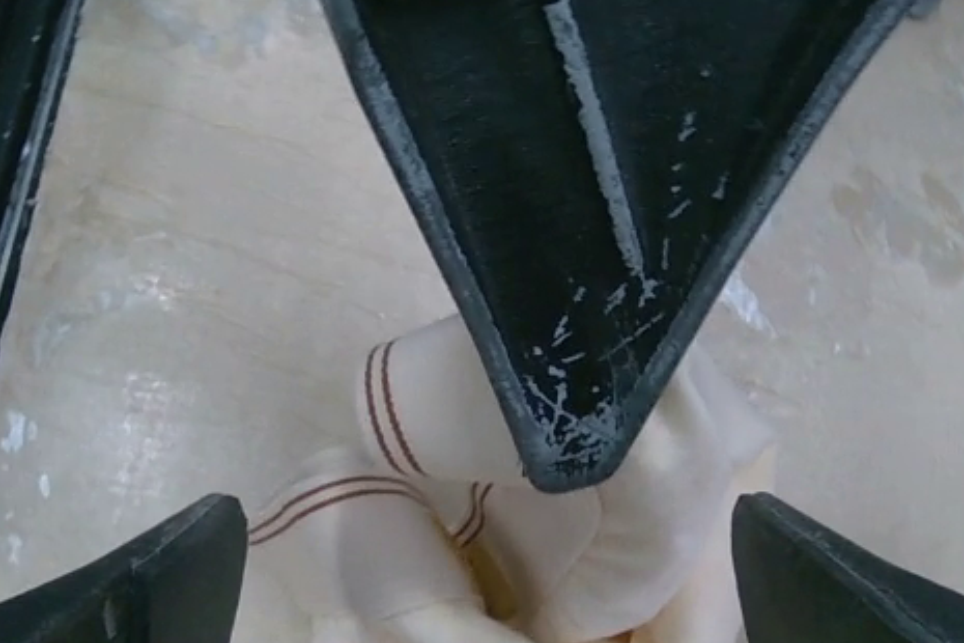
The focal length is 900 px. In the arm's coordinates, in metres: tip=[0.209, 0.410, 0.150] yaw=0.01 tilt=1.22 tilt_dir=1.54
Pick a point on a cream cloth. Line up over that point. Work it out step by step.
Cream cloth: pixel (490, 641)
Where the gripper would land: (448, 608)
Offset right in the picture ≈ 0.008 m
Offset up in the picture ≈ -0.014 m
Picture right, in the arm's axes = (cos(yaw), sin(yaw)) = (cos(0.01), sin(0.01)) = (1.000, 0.010)
Picture up, in the arm's axes = (-sin(yaw), cos(yaw)) = (-0.010, 1.000)
Move = offset right × picture right + offset up × picture up = 0.008 × (1.000, 0.010) + (-0.014) × (-0.010, 1.000) = (0.008, -0.014) m
Target = tip + move = (0.209, 0.410) + (0.008, -0.014) = (0.217, 0.396) m
Distance to move = √(0.008² + (-0.014)²) = 0.016 m
Lined up before the move (within 0.02 m)? 0.016 < 0.02, so yes
